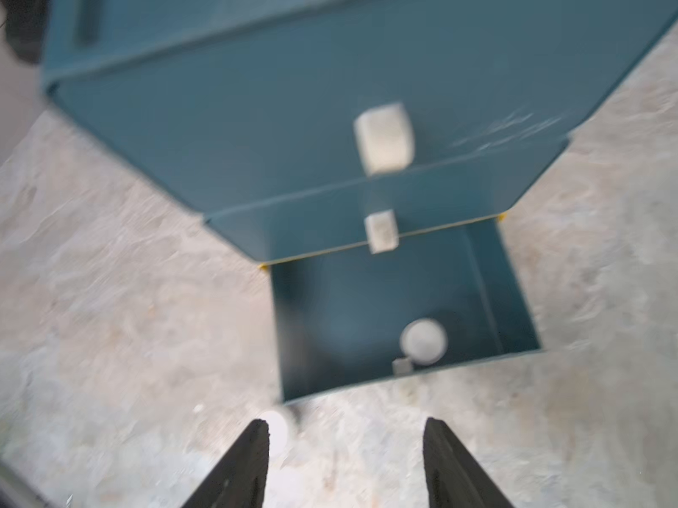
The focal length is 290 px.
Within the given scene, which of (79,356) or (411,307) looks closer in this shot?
(411,307)

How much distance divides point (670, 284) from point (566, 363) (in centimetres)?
11.4

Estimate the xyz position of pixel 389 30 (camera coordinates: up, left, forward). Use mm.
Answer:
(56, -14, 79)

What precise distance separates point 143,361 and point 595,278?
0.442 m

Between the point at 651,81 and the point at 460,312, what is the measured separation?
31.1 cm

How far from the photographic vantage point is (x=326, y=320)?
27.4 centimetres

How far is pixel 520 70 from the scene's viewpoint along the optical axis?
9.5cm

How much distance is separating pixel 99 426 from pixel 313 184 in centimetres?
32.7

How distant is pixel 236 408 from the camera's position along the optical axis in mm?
266

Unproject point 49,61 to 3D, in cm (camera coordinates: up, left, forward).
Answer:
(4.9, 7.8, 8.2)

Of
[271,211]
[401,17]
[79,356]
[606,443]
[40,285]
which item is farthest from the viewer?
[40,285]

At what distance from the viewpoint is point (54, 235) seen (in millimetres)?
361

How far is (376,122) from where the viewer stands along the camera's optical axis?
9.9 cm

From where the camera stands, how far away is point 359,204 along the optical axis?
157mm

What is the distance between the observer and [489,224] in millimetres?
225

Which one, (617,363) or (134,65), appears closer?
(134,65)

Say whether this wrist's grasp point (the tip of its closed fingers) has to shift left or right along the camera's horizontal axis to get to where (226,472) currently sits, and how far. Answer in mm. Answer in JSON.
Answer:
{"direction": "left", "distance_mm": 31}

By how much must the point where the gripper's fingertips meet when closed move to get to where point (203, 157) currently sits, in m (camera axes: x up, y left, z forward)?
(0.088, 0.055, 0.018)

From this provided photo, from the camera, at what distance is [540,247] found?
26.4 cm

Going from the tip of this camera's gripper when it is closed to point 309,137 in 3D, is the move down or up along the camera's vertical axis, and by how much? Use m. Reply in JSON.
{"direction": "up", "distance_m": 0.095}

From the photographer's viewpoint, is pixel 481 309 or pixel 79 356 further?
pixel 79 356

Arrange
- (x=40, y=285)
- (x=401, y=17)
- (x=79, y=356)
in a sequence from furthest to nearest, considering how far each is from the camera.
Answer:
(x=40, y=285) > (x=79, y=356) > (x=401, y=17)

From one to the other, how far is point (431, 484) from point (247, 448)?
0.056m

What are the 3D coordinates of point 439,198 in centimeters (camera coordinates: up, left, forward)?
(3.0, -5.9, 16.5)

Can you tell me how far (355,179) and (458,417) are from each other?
212 millimetres

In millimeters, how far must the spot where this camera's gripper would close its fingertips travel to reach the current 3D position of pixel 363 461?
182

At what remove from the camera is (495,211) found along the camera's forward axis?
0.637 feet
